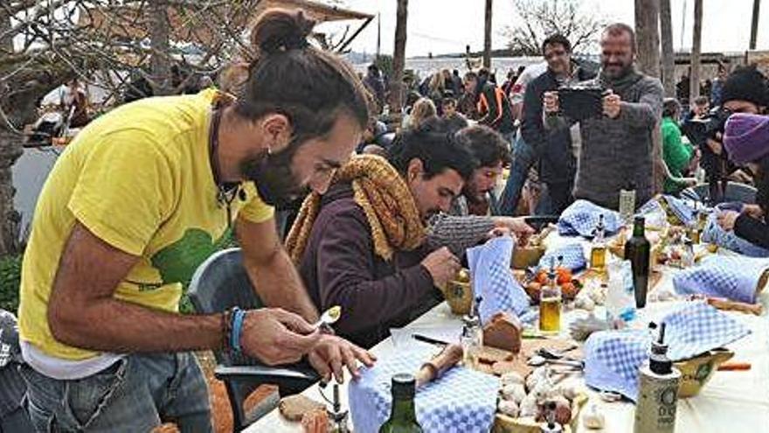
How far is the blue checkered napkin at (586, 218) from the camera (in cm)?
352.3
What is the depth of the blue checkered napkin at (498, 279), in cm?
220.1
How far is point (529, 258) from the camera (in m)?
2.818
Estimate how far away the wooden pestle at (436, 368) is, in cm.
146.5
